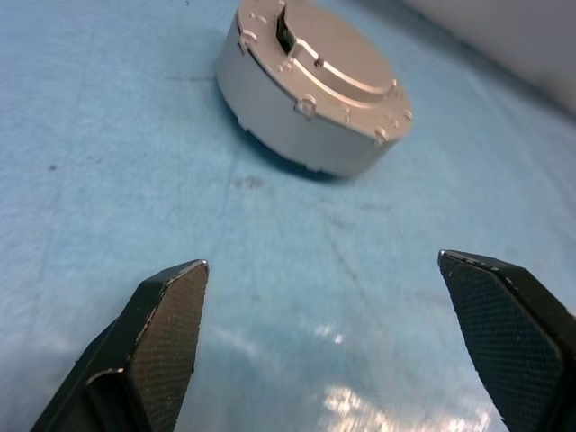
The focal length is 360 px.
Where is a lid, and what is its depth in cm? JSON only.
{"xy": [335, 56], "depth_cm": 16.0}
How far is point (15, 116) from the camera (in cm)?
12.3
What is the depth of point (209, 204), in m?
0.14
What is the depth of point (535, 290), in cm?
7.2
